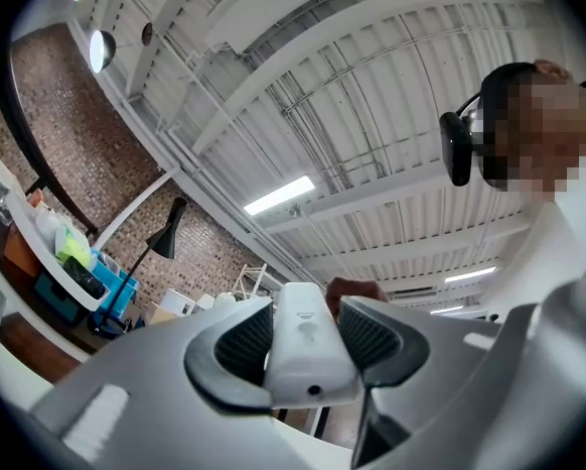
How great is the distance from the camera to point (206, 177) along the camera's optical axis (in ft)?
7.44

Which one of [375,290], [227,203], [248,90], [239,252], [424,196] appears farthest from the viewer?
[239,252]

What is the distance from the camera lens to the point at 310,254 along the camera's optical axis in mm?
3807

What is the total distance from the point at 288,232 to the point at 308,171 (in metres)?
1.52

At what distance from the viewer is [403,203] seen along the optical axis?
2008 millimetres

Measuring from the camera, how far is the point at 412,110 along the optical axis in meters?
1.09

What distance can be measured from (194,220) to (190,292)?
1187 millimetres

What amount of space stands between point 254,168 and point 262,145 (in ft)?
1.42

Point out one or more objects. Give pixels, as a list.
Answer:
- white remote (304,361)

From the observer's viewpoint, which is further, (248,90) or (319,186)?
(319,186)

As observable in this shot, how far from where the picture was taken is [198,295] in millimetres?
2190

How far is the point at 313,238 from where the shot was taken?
327.5cm

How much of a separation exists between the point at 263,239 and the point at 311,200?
1.27m

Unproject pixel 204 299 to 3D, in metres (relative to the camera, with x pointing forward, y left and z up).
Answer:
(1.623, 1.040, -0.766)

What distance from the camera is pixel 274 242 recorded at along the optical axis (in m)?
3.05

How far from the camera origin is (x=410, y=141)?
135.6 cm

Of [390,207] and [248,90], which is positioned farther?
[390,207]

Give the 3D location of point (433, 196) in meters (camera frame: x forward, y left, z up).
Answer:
(1.727, -2.106, 0.549)
